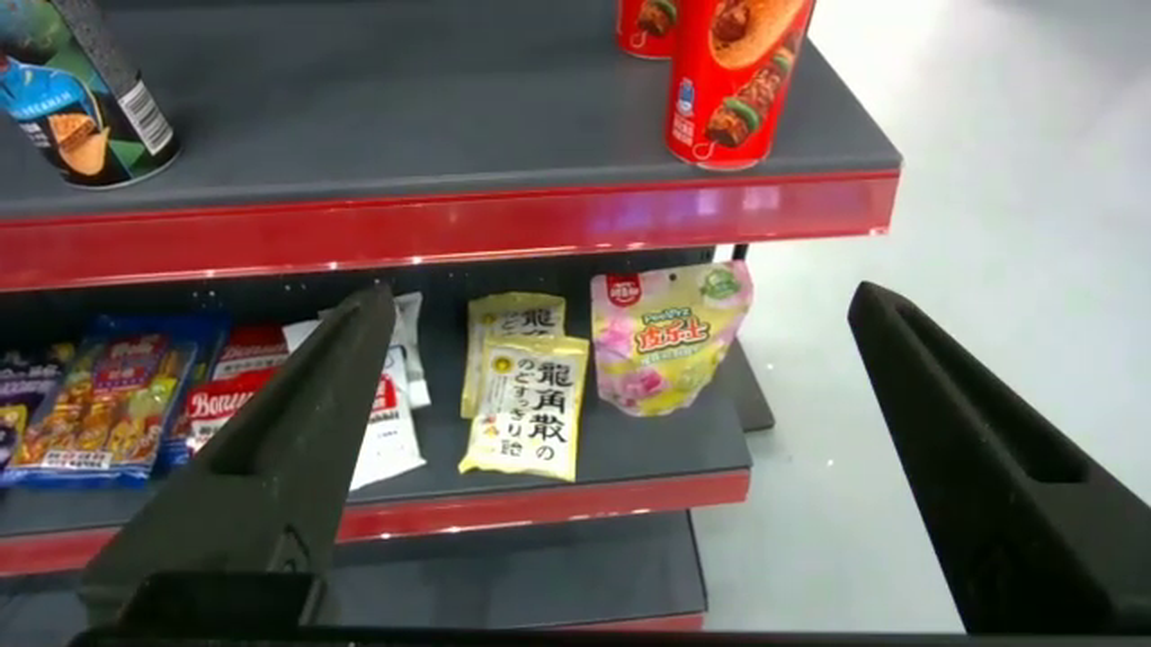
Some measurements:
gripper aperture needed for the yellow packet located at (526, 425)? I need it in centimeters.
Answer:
11.9
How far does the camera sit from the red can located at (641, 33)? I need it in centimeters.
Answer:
43.9
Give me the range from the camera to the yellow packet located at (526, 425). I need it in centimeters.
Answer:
69.9
